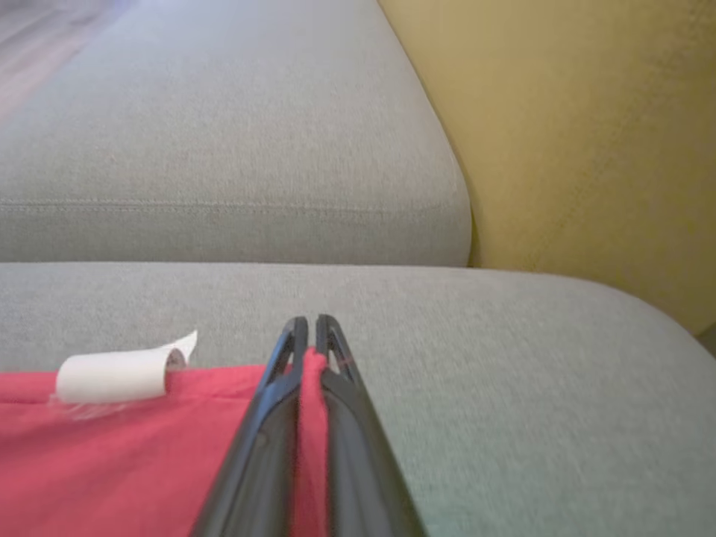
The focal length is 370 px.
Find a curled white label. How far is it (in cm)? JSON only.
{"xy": [115, 373], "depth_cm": 16.3}
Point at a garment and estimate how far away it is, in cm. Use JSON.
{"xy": [16, 456], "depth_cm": 14.5}
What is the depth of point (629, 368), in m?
0.210
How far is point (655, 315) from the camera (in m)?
0.255
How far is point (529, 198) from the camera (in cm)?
33.8
